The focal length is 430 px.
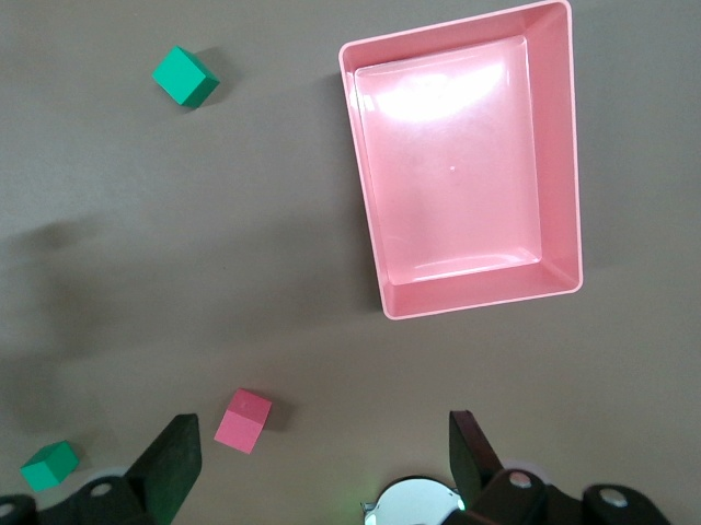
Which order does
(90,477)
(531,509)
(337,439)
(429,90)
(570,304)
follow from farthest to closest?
(90,477)
(337,439)
(570,304)
(429,90)
(531,509)

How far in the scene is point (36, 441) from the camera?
73.2 centimetres

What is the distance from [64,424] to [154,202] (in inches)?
17.21

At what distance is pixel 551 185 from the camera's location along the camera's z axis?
0.532 m

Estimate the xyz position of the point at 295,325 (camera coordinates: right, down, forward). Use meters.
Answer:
(-0.088, 0.093, 0.647)

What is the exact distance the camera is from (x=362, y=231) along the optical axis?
0.602 m

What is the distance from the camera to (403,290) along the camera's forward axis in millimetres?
601

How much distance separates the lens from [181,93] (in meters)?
0.514

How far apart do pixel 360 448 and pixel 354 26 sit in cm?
63.2

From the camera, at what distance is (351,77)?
20.74 inches

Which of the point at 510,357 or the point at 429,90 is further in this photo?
the point at 510,357

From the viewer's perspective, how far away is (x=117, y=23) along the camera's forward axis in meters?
0.539

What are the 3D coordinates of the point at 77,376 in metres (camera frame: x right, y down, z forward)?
(-0.454, 0.186, 0.691)

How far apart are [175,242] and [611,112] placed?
62.0 cm

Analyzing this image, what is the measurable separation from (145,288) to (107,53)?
32.7 centimetres

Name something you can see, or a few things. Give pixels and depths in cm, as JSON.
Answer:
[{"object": "pink bin", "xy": [460, 164], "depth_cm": 56.9}]

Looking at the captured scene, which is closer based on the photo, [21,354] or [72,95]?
[72,95]

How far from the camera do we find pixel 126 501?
0.323 ft
